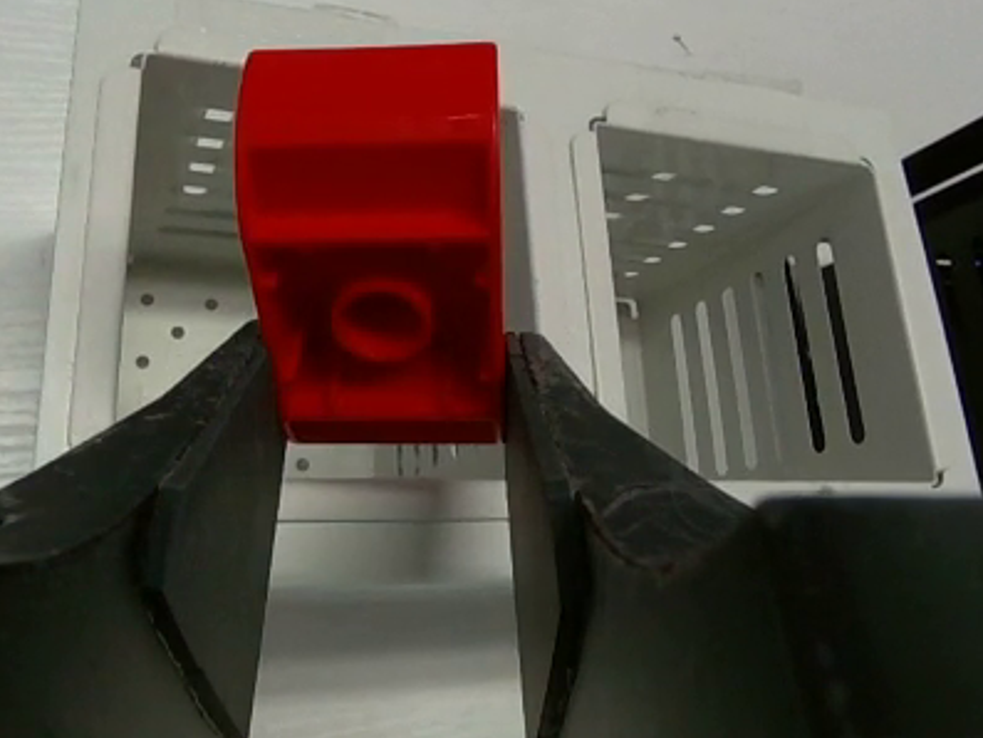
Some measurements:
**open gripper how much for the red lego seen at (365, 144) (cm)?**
3.2

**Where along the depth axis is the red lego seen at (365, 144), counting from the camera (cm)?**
11.5

